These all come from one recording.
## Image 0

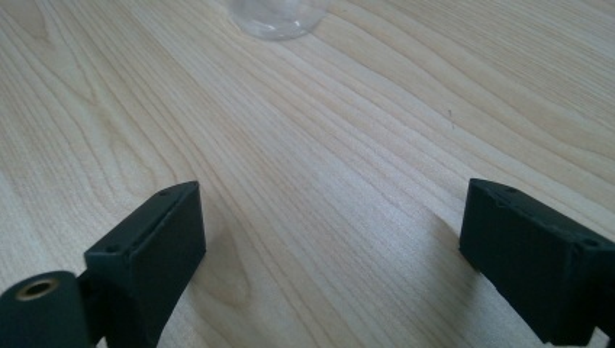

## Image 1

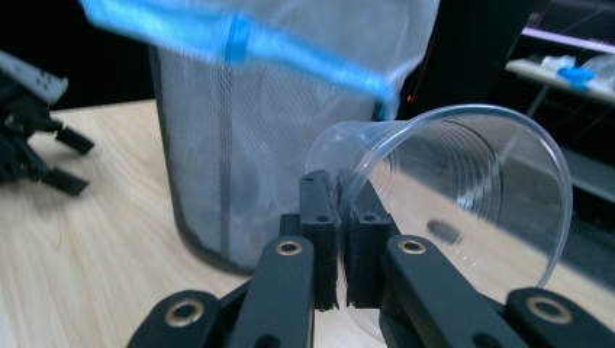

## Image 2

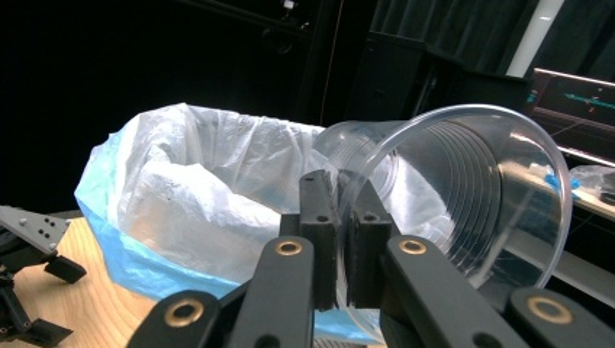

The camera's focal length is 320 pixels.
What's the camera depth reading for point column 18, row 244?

Around 30.6 centimeters

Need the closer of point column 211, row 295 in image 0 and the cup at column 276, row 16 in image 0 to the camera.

Point column 211, row 295 in image 0

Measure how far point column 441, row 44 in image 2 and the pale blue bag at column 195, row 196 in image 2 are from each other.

Around 233.3 centimeters

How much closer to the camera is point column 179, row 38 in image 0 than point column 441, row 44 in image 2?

195.0 centimeters

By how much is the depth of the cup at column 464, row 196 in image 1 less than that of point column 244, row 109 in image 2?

140.9 centimeters

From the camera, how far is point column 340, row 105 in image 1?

Around 22.3 centimeters

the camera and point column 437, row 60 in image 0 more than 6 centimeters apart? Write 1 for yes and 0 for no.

1

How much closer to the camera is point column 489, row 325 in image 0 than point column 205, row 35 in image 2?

123.0 centimeters

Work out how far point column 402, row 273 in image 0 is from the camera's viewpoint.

Around 10.2 centimeters

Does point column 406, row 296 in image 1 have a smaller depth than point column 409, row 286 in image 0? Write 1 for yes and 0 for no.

1

